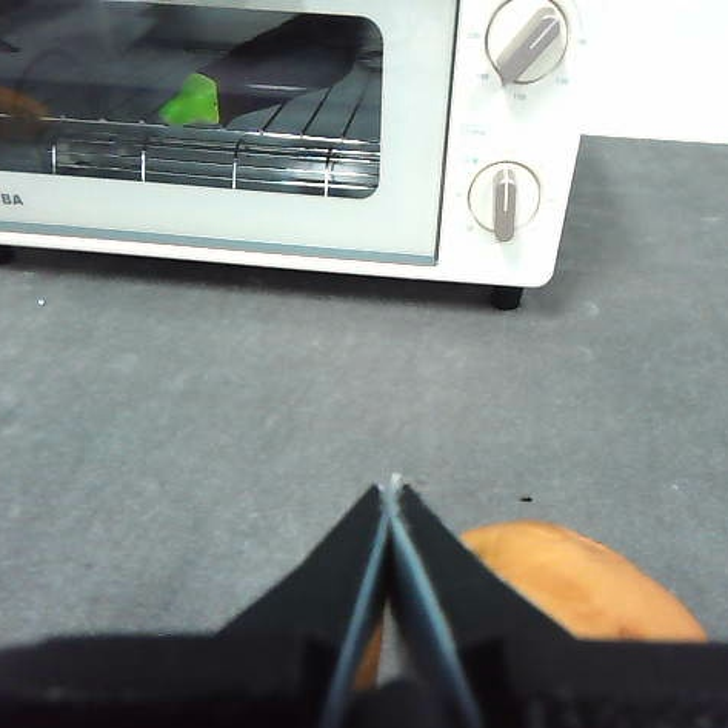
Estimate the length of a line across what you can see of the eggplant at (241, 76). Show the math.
Physical size ≈ 11.3 cm
Edges: (162, 106), (371, 29)
Size in the image = sqrt((371 - 162)^2 + (106 - 29)^2) = 223 px
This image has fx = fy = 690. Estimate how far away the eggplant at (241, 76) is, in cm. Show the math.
Depth = focal length * physical size / size in the image = 690 * 11.3 / 223 = 35.0 cm
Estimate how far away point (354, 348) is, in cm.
37.7
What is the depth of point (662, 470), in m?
0.312
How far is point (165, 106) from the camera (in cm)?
35.2
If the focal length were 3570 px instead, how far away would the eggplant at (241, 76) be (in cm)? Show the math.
Depth = focal length * physical size / size in the image = 3570 * 11.3 / 223 = 180.9 cm
